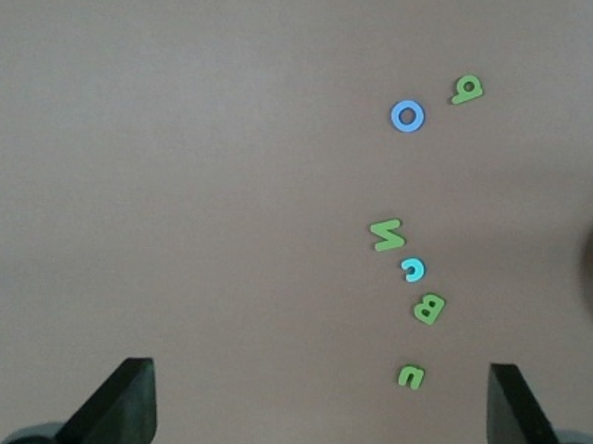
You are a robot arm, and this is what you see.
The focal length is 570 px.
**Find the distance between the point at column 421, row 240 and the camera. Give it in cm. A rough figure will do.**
60 centimeters

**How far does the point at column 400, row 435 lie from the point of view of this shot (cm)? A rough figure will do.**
64 centimeters

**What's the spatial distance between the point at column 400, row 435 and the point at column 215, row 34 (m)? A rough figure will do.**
0.48 meters

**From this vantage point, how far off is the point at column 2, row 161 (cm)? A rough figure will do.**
64 centimeters

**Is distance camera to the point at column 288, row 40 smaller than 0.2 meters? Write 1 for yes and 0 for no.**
0

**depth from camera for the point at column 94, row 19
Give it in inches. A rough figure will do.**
24 inches

